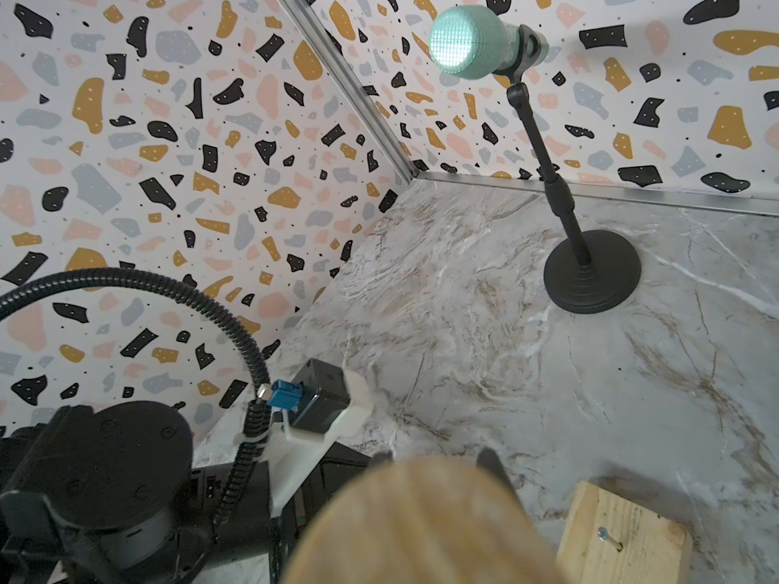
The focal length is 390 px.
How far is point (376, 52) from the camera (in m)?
0.71
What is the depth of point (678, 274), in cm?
44.0
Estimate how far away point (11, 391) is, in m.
0.59
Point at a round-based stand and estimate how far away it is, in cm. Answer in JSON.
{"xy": [584, 289], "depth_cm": 47.1}
